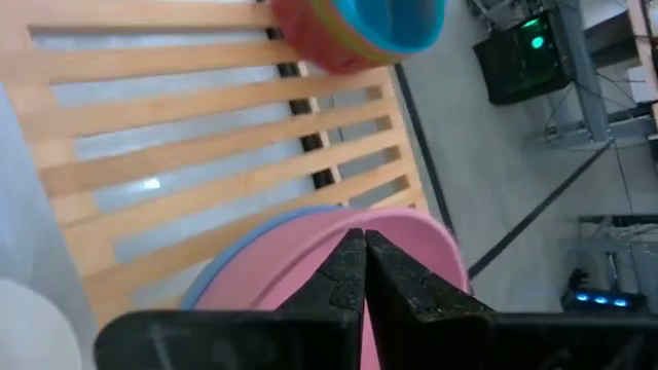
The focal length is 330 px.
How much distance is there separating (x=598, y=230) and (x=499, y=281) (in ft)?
4.804

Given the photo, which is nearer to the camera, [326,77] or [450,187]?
[326,77]

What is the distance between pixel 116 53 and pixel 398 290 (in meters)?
0.193

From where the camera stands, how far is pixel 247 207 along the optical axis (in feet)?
0.689

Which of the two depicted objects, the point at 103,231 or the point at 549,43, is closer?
the point at 103,231

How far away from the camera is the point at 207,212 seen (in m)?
0.197

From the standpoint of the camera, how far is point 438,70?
2120mm

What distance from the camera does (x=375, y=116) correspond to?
28.3cm

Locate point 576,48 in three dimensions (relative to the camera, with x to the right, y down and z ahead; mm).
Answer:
(1583, -908, 2155)

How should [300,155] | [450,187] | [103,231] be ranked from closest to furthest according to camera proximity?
[103,231] → [300,155] → [450,187]

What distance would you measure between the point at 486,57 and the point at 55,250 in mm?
2689

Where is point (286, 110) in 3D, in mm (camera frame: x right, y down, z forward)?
(-34, -55, 238)

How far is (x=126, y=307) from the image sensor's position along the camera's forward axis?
166 millimetres

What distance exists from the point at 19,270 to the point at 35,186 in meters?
0.068

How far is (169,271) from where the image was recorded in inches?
7.04

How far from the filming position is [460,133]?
7.118ft

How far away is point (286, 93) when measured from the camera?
0.236 m

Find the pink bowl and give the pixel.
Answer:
[298,265]
